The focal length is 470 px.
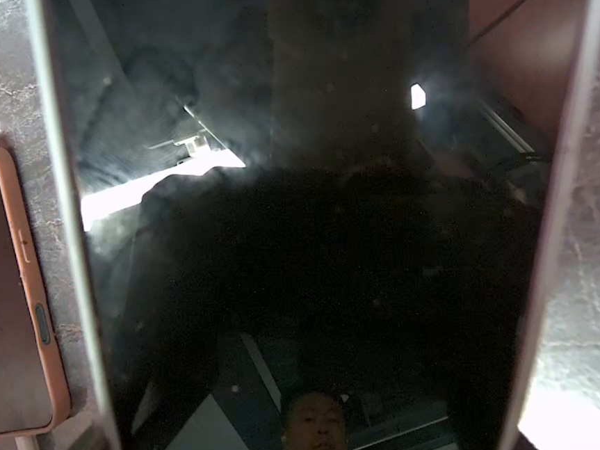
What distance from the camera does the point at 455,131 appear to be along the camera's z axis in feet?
0.21

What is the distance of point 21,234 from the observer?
0.834 feet

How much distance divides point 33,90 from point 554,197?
0.27 m

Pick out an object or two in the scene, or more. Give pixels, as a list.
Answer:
- phone [315, 101]

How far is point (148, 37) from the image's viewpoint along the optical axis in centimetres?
6.2

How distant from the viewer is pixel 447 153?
0.217ft

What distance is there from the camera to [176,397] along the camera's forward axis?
0.09 metres

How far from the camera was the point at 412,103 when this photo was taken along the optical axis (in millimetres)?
63

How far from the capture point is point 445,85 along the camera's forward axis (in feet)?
0.20

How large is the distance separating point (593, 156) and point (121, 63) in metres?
0.16

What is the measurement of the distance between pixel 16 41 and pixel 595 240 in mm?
292

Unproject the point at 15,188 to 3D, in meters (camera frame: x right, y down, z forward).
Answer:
(-0.157, -0.019, 0.256)

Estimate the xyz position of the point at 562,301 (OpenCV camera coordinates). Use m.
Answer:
(0.092, 0.024, 0.167)

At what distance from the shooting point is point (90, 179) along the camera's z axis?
71 mm

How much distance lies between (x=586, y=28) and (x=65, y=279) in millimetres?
262
